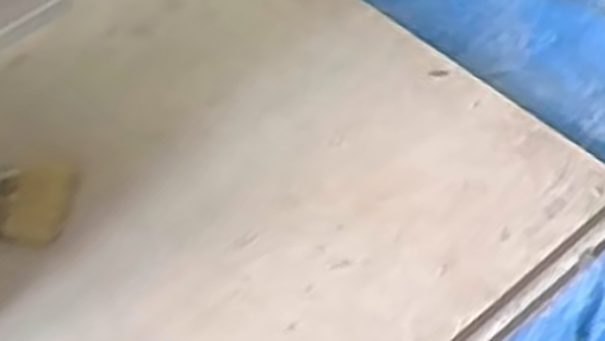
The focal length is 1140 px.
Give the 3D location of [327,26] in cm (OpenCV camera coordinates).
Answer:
(3.2, -18.3, 145.6)

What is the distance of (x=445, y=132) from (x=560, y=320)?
0.27 metres

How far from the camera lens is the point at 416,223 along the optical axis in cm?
124.2

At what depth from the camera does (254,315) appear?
1.21 m

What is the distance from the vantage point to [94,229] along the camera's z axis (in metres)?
1.29

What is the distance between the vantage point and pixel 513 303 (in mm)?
1163

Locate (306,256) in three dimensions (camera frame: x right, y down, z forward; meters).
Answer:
(0.004, 0.094, 1.243)

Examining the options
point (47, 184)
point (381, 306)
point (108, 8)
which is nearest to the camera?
point (381, 306)

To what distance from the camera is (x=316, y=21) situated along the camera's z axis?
1.47 m

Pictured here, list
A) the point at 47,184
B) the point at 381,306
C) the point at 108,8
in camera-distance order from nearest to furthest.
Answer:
the point at 381,306 < the point at 47,184 < the point at 108,8

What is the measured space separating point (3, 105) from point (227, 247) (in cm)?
35.6

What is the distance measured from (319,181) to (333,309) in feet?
0.55

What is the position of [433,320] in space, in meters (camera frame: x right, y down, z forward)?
(0.134, 0.153, 1.152)

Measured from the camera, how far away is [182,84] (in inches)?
55.97

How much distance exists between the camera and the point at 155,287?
4.070 ft

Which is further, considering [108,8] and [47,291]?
[108,8]

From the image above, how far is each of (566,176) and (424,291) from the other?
0.21 metres

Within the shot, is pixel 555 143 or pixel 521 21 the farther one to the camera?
pixel 521 21

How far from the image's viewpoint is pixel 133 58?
146.3cm

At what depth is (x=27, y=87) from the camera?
1444 millimetres

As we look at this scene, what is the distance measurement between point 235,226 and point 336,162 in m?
0.14

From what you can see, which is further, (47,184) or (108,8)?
(108,8)

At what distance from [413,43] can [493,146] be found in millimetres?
194
